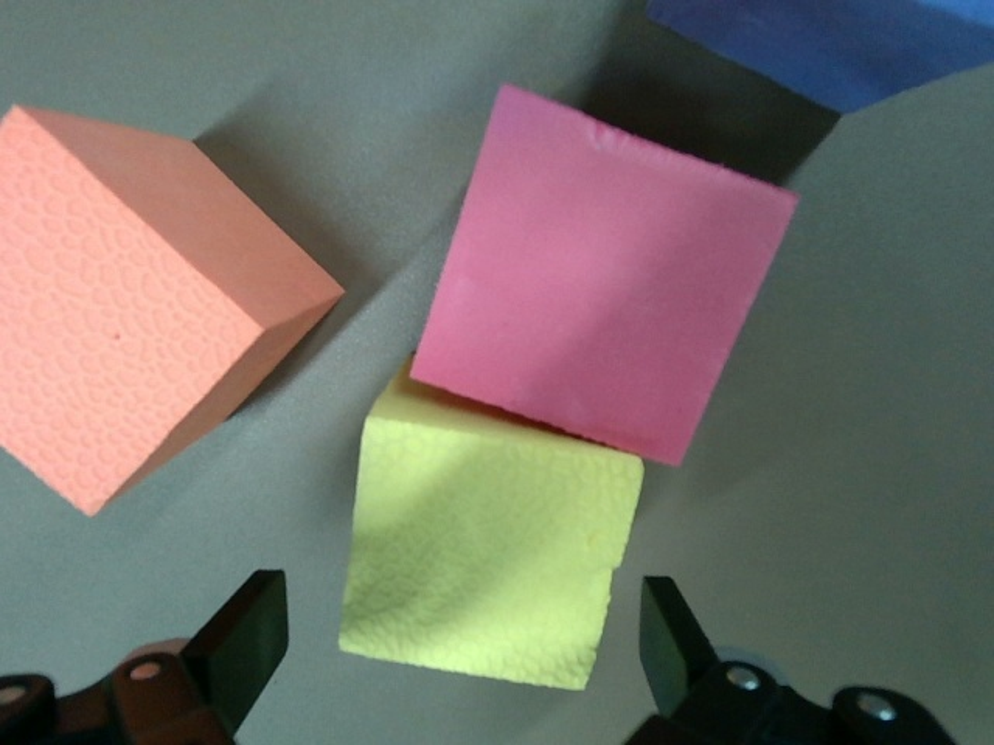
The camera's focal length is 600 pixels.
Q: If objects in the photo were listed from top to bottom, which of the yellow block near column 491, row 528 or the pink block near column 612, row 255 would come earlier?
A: The pink block
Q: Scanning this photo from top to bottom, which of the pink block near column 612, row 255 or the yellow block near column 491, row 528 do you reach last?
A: The yellow block
